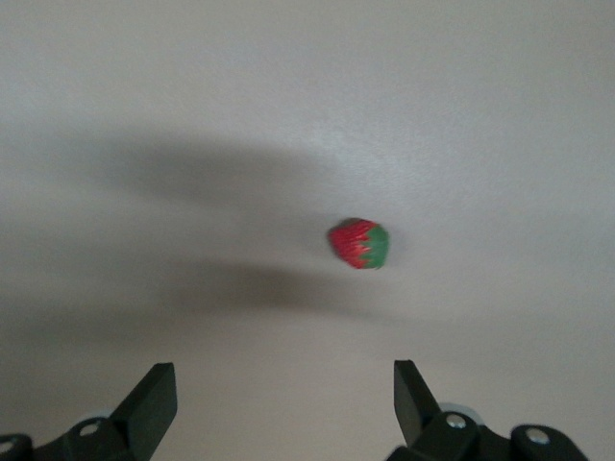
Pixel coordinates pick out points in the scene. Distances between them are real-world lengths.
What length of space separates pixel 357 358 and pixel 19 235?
9.57 inches

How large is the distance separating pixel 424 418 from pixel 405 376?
0.071 ft

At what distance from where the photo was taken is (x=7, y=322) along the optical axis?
0.25m

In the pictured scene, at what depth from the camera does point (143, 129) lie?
23.2 centimetres

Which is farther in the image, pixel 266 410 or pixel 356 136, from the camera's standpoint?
pixel 266 410

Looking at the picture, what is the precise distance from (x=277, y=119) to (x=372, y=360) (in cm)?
18.2

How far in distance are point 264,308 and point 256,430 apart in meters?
0.10

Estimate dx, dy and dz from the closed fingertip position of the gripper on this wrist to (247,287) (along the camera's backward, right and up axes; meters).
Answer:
(-0.092, -0.032, 0.021)

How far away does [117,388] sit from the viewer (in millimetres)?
263

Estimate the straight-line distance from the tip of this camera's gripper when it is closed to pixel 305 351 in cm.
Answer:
10.7

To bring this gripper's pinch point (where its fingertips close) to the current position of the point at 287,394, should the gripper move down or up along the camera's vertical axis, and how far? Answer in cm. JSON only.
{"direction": "down", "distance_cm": 6.0}

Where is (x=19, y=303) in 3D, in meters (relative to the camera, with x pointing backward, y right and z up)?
(-0.247, -0.195, -0.048)

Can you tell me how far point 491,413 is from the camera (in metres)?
0.29

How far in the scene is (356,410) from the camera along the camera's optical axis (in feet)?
0.92

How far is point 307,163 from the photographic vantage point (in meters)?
0.24

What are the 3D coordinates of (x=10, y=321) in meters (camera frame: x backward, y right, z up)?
(-0.249, -0.203, -0.060)

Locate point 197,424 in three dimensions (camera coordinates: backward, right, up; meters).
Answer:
(-0.272, -0.083, -0.142)

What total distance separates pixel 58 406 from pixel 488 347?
31.6cm

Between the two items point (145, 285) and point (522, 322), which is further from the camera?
point (522, 322)

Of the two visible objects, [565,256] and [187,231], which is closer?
[187,231]

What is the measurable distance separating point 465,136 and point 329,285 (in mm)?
136

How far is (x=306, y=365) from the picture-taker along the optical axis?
10.60 inches

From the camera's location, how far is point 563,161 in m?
0.25

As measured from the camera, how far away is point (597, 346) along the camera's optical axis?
11.08 inches

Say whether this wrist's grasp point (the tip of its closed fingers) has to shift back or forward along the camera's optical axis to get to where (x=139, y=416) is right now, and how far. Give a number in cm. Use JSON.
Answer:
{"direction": "back", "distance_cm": 4.6}
